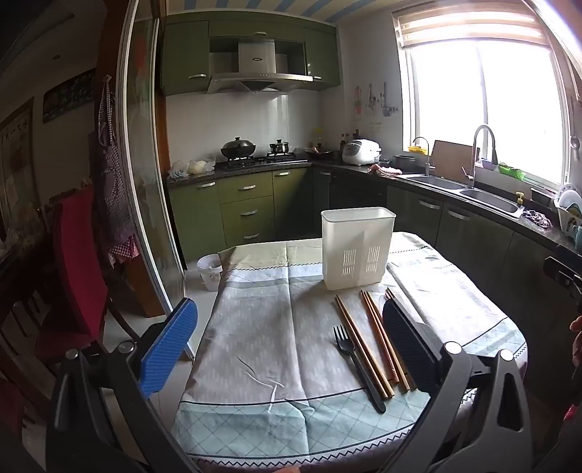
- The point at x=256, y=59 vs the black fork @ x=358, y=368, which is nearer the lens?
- The black fork @ x=358, y=368
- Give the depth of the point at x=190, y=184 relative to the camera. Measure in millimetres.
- 1599 millimetres
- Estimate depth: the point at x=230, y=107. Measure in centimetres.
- 195.2 centimetres
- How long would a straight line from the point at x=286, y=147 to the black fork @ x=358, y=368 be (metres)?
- 2.107 metres
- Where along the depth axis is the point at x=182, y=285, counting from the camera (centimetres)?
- 154.0 centimetres
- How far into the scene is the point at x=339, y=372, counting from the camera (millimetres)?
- 284 millimetres
